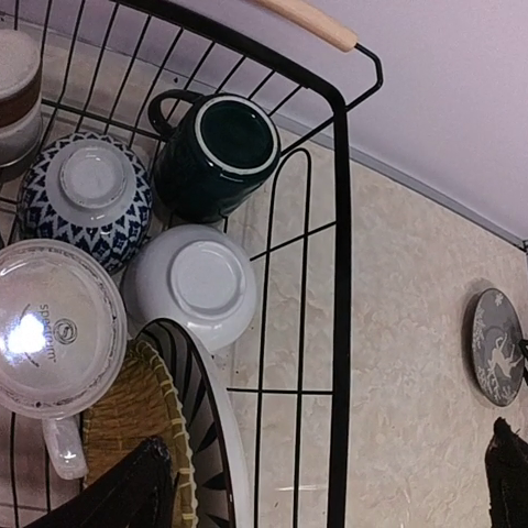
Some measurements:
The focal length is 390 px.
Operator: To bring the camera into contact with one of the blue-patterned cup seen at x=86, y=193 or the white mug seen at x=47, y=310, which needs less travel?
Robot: the white mug
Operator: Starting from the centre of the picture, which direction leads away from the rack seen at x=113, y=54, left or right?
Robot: right
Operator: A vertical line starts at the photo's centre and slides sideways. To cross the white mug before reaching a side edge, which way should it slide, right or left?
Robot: left
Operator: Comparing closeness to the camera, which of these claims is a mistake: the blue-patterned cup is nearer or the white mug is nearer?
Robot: the blue-patterned cup is nearer
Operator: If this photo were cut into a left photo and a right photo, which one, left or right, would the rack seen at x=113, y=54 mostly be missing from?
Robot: right
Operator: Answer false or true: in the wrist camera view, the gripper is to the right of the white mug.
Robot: true
